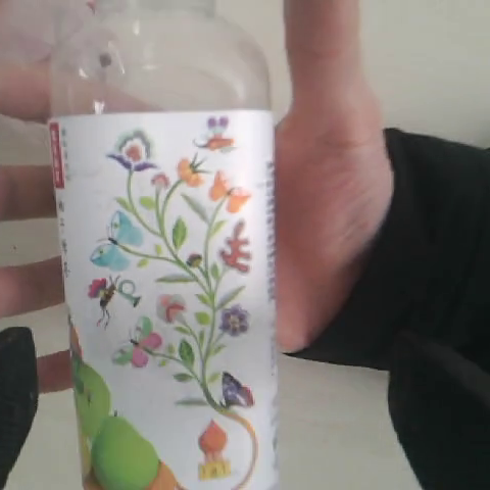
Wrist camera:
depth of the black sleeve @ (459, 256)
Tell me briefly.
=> Roughly 160 mm.
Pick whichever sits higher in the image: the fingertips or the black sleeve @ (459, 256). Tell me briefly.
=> The black sleeve @ (459, 256) is higher in the image.
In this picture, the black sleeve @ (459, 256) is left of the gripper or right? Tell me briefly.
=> Should be right.
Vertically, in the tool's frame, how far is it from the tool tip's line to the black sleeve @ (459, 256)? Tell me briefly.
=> Offset is 8 mm up.
